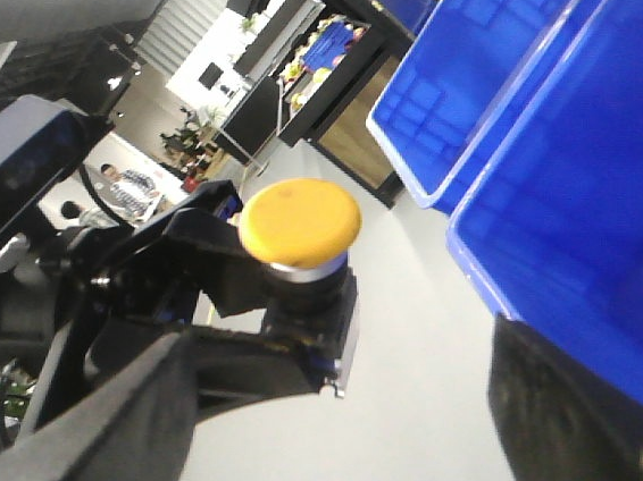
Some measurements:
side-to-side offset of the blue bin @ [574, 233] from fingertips 195 mm right
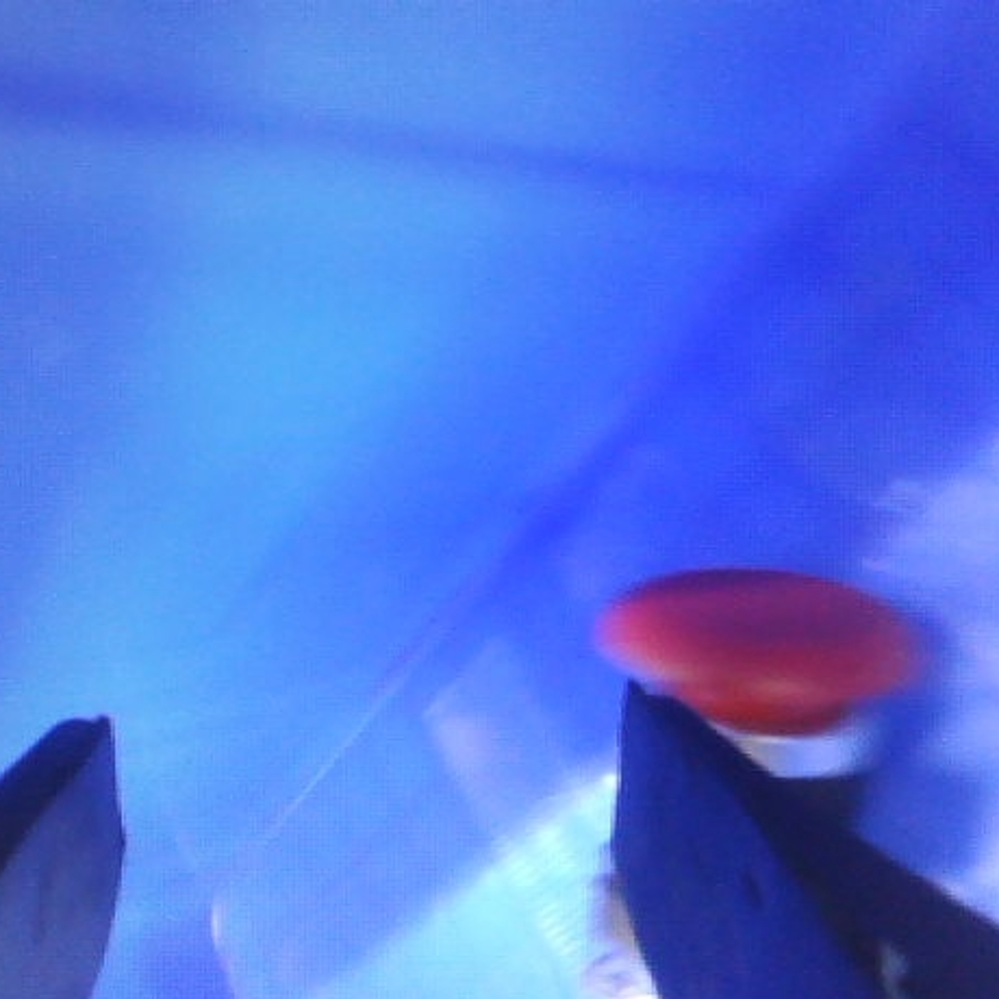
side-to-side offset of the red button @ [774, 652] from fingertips 51 mm right
